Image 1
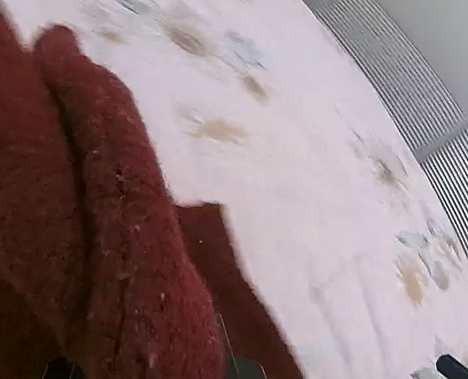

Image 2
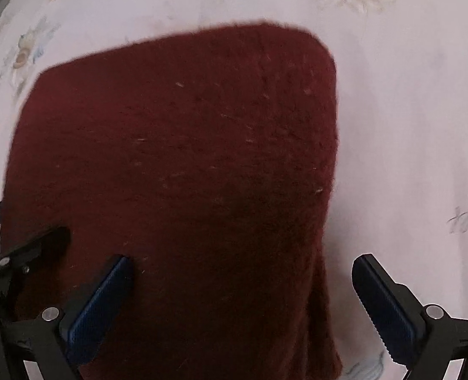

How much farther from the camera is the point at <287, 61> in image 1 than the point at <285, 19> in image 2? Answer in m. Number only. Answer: 0.470
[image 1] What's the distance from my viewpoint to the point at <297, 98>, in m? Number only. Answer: 0.596
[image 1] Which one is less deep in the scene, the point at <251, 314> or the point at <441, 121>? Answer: point at <251, 314>
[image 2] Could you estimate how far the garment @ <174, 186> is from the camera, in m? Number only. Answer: 0.123
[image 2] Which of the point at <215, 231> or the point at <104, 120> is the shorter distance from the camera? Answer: point at <215, 231>
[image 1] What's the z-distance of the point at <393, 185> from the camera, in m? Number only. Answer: 0.636
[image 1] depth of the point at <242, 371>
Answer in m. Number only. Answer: 0.085
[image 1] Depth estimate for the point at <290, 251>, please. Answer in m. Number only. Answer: 0.423
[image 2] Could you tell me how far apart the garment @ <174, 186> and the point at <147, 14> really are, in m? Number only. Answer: 0.226
